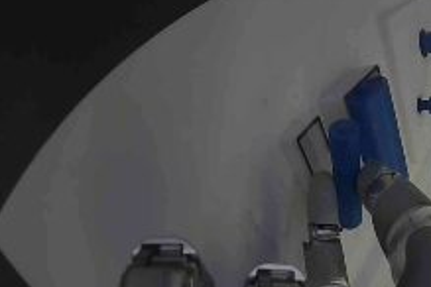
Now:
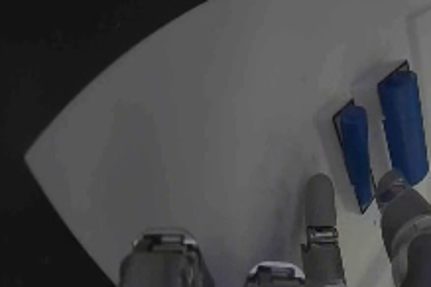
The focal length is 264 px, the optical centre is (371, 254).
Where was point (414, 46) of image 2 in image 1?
[387, 46]
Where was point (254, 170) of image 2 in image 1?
[218, 204]
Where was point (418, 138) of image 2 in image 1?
[394, 147]
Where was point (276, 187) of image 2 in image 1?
[244, 219]
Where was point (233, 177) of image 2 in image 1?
[196, 216]
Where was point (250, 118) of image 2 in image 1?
[210, 152]
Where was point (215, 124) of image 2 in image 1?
[172, 164]
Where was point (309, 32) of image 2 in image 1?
[268, 49]
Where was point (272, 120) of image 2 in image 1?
[233, 150]
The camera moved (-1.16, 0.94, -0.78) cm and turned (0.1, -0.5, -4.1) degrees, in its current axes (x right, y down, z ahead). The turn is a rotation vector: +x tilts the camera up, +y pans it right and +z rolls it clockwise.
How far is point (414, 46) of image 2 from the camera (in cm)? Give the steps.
Same point in image 1: (387, 46)
Lens distortion: too large to triangulate
Estimated depth ≈ 19.2 cm
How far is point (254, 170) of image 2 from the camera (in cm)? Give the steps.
Same point in image 1: (218, 204)
Lens distortion: too large to triangulate
Estimated depth ≈ 11.7 cm
